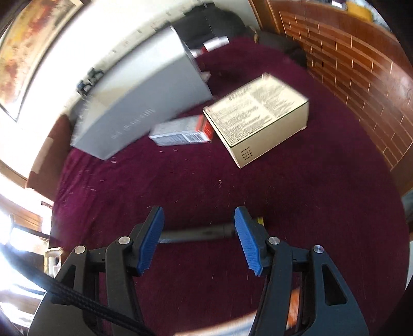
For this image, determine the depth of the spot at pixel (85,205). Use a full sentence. The distance between the lens and the spot at pixel (85,205) is 30.0 cm.
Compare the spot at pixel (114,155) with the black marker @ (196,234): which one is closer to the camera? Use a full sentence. Of the spot at pixel (114,155) and the black marker @ (196,234), nearest the camera position is the black marker @ (196,234).
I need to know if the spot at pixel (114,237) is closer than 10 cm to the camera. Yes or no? No.
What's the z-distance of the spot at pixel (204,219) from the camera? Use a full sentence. In camera coordinates, the spot at pixel (204,219) has a depth of 16.4 cm.
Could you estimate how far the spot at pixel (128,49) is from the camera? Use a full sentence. Relative to the camera, the spot at pixel (128,49) sits at a depth of 102.4 cm.
